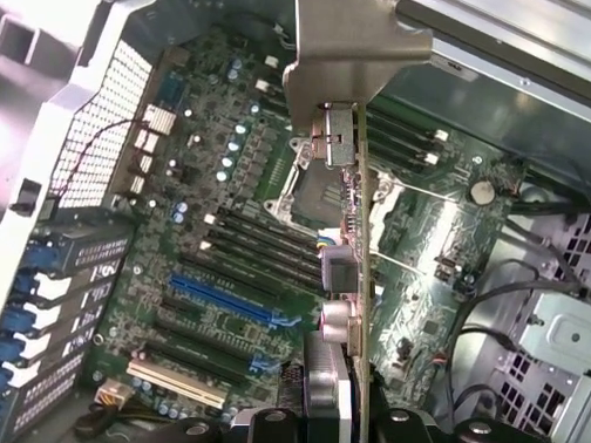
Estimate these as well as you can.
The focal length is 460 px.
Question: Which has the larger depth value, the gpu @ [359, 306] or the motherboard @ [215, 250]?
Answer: the motherboard

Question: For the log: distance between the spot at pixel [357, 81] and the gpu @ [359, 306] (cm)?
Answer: roughly 6 cm

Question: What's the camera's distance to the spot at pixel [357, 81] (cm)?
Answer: roughly 11 cm

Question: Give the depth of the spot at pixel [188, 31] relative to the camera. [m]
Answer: roughly 0.32 m

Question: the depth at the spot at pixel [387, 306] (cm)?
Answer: roughly 39 cm

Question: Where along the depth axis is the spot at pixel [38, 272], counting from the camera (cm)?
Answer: roughly 28 cm

